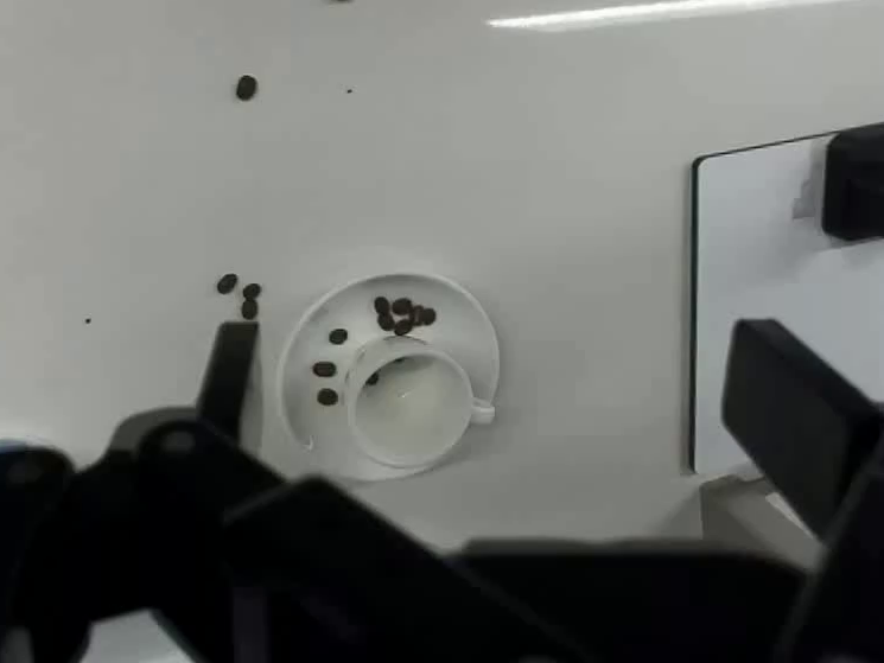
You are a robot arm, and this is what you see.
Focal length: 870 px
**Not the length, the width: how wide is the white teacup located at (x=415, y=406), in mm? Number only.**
68

